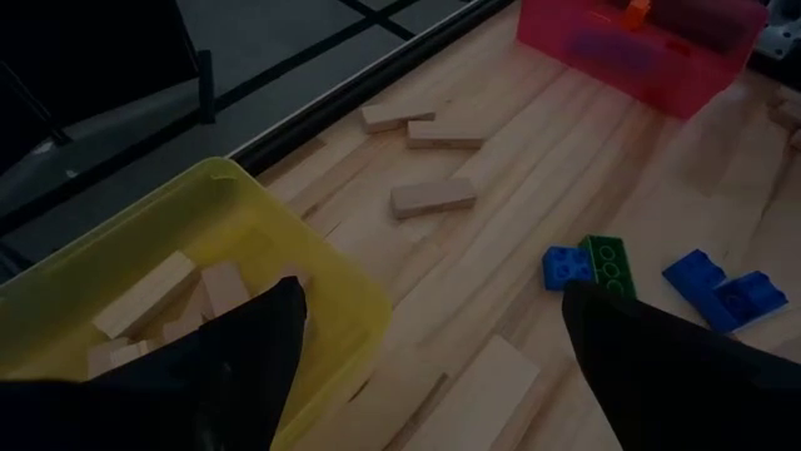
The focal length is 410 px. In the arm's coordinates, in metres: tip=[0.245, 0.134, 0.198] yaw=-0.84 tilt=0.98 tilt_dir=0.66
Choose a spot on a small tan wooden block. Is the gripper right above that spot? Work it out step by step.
Small tan wooden block: at (432, 135)
Going straight down, the gripper lands at: (389, 432)
Error right in the image ≈ 0.036 m
Error up in the image ≈ 0.265 m
Image right, in the arm's axes = (cos(yaw), sin(yaw)) = (cos(-0.84), sin(-0.84)) = (0.667, -0.745)
Image up, in the arm's axes = (-sin(yaw), cos(yaw)) = (0.745, 0.667)
Move = error right * image right + error up * image up = 0.036 * (0.667, -0.745) + 0.265 * (0.745, 0.667) = (0.221, 0.150) m
Goal = tip + move = (0.245, 0.134) + (0.221, 0.150) = (0.466, 0.284) m
Distance to move = sqrt(0.221^2 + 0.150^2) = 0.267 m
Lined up (within 0.02 m)? 0.267 >= 0.02, so no
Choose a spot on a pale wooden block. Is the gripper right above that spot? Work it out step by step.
Pale wooden block: at (463, 426)
Going straight down, the gripper lands at: (389, 432)
Error right in the image ≈ 0.052 m
Error up in the image ≈ 0.004 m
Image right, in the arm's axes = (cos(yaw), sin(yaw)) = (cos(-0.84), sin(-0.84)) = (0.667, -0.745)
Image up, in the arm's axes = (-sin(yaw), cos(yaw)) = (0.745, 0.667)
Move = error right * image right + error up * image up = 0.052 * (0.667, -0.745) + 0.004 * (0.745, 0.667) = (0.038, -0.036) m
Goal = tip + move = (0.245, 0.134) + (0.038, -0.036) = (0.283, 0.098) m
Distance to move = sqrt(0.038^2 + (-0.036)^2) = 0.052 m
Lined up (within 0.02 m)? 0.052 >= 0.02, so no
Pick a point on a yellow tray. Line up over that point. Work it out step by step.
Yellow tray: at (213, 217)
Going straight down, the gripper lands at: (389, 432)
Error right in the image ≈ -0.150 m
Error up in the image ≈ 0.155 m
Image right, in the arm's axes = (cos(yaw), sin(yaw)) = (cos(-0.84), sin(-0.84)) = (0.667, -0.745)
Image up, in the arm's axes = (-sin(yaw), cos(yaw)) = (0.745, 0.667)
Move = error right * image right + error up * image up = -0.150 * (0.667, -0.745) + 0.155 * (0.745, 0.667) = (0.015, 0.215) m
Goal = tip + move = (0.245, 0.134) + (0.015, 0.215) = (0.260, 0.349) m
Distance to move = sqrt(0.015^2 + 0.215^2) = 0.216 m
Already lined up (within 0.02 m)? 0.216 >= 0.02, so no
